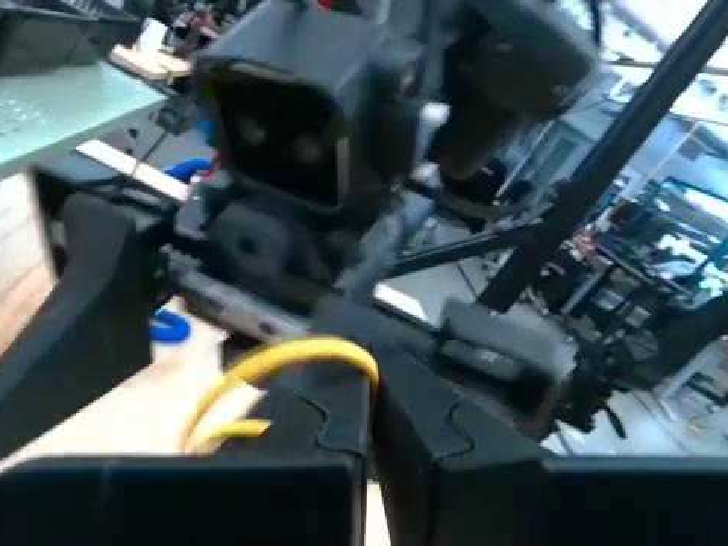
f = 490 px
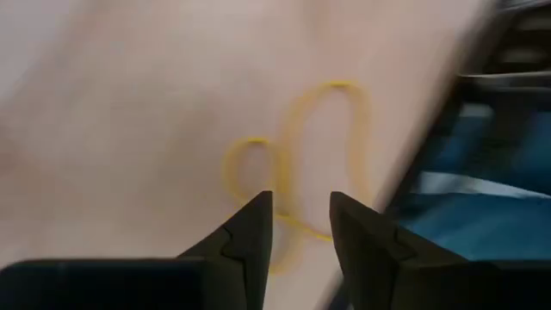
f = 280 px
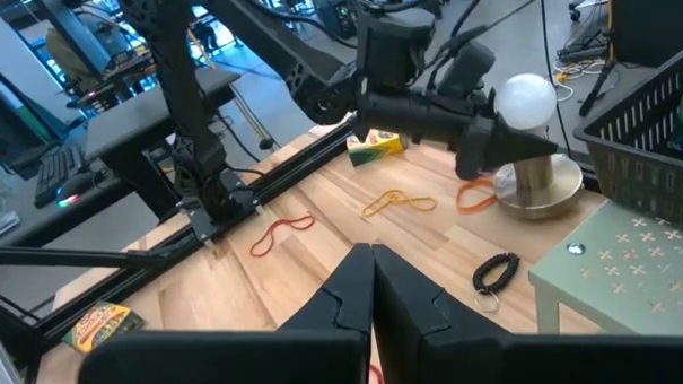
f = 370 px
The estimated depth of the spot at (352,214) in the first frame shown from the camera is 15.8 centimeters.
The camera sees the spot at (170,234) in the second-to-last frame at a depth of 10.2 centimeters.
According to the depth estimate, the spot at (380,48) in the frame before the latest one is 12.5 centimeters from the camera.
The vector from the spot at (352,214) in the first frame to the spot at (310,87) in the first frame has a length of 4.6 centimeters.
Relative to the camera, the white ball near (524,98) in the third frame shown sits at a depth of 35.5 centimeters.
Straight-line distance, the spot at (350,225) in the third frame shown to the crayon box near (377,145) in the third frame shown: 18.2 centimeters.
